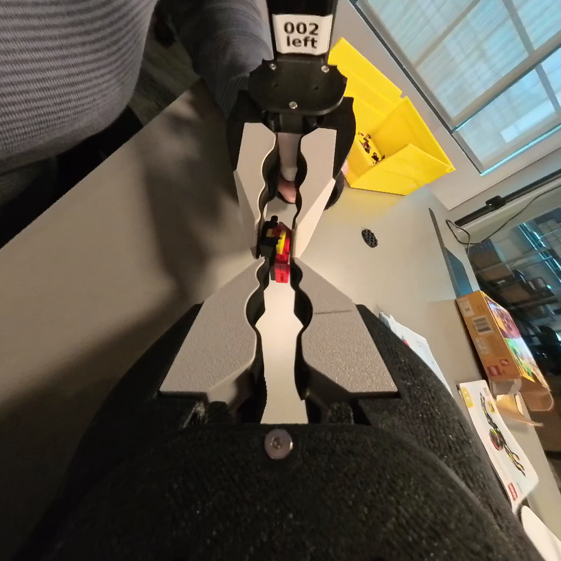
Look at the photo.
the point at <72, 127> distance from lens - 14.2 centimeters
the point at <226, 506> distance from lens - 4.2 centimeters
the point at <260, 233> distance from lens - 15.6 centimeters
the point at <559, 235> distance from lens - 255.6 centimeters
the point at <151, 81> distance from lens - 125.5 centimeters
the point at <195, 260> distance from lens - 17.9 centimeters
